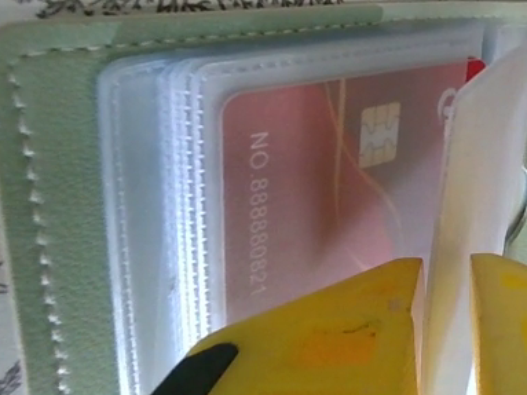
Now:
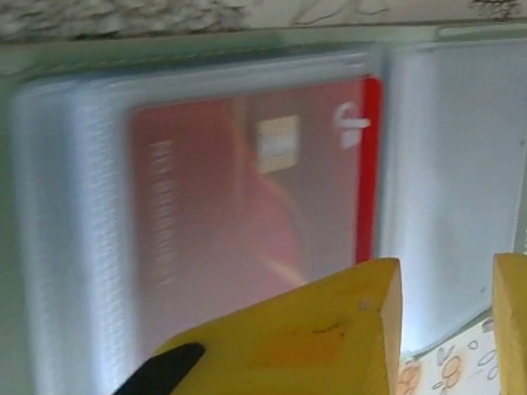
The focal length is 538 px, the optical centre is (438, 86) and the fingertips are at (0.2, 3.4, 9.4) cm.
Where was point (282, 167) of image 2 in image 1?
[382, 161]
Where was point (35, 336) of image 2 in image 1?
[118, 349]
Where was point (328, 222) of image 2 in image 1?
[423, 222]
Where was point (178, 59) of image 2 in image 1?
[273, 36]
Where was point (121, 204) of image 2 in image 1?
[212, 204]
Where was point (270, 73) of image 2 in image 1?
[372, 53]
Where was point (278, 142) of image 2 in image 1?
[380, 133]
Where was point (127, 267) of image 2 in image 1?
[217, 275]
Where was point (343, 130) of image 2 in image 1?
[445, 119]
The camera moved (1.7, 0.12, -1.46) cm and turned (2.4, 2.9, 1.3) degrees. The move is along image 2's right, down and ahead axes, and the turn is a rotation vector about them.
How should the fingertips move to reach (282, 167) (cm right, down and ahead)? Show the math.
In image 1: (382, 161)
Lens distortion: small
With the camera's turn undone = (382, 161) rotated by (-2.4, -2.9, -1.3) degrees = (356, 186)
Shift in x = 356 − 282 = 74 px
Pixels from centre = 356 − 438 = -82 px
Depth = (focal length × move right − pixels from centre × move ahead) ÷ shift = (538 × 1.7 − (-82) × (-1.46)) ÷ 74 = (914.6 − 119.72) ÷ 74 = 794.88 ÷ 74 = 10.7 cm
Right of the camera = (x − centre x) × depth ÷ focal length = (282 − 438) × 10.7 ÷ 538 = -3.1 cm
Down from the camera = (y − centre y) × depth ÷ focal length = (167 − 86) × 10.7 ÷ 538 = 1.6 cm
From the fingertips = (right, down, depth) − fingertips = (-3.1, 1.6, 10.7) − (0.2, 3.4, 9.4) = (-3.3, -1.8, 1.3) cm
Between the fingers? no
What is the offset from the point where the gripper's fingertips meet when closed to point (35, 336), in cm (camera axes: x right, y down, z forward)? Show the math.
In image 1: (118, 349)
Lens distortion: small
With the camera's turn undone = (118, 349) rotated by (-2.4, -2.9, -1.3) degrees = (79, 395)
Shift in y = 395 − 336 = 59 px
Pixels from centre = 395 − 86 = 309 px
Depth = (focal length × move down − pixels from centre × move ahead) ÷ shift = (538 × 0.12 − 309 × (-1.46)) ÷ 59 = (64.56 − (-451.14)) ÷ 59 = 515.7 ÷ 59 = 8.7 cm
Right of the camera = (x − centre x) × depth ÷ focal length = (35 − 438) × 8.7 ÷ 538 = -6.5 cm
Down from the camera = (y − centre y) × depth ÷ focal length = (336 − 86) × 8.7 ÷ 538 = 4.0 cm
From the fingertips = (right, down, depth) − fingertips = (-6.5, 4.0, 8.7) − (0.2, 3.4, 9.4) = (-6.7, 0.6, -0.7) cm
Between the fingers? no
